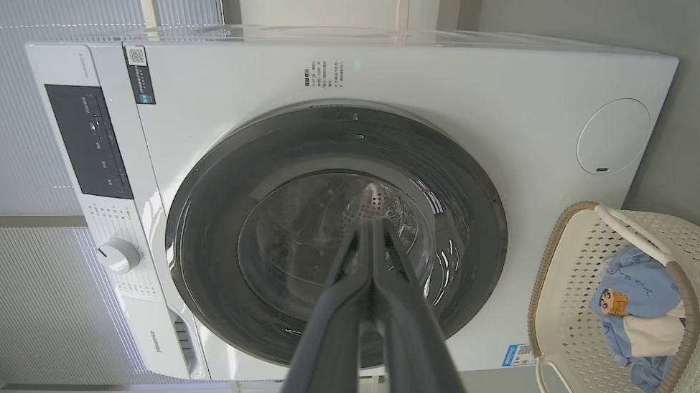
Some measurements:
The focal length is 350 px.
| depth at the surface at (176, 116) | 0.419 m. |
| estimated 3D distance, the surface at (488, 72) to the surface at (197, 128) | 0.350 m. |
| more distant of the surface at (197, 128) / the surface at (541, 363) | The surface at (541, 363). |
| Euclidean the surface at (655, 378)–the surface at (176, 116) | 0.664 m. |
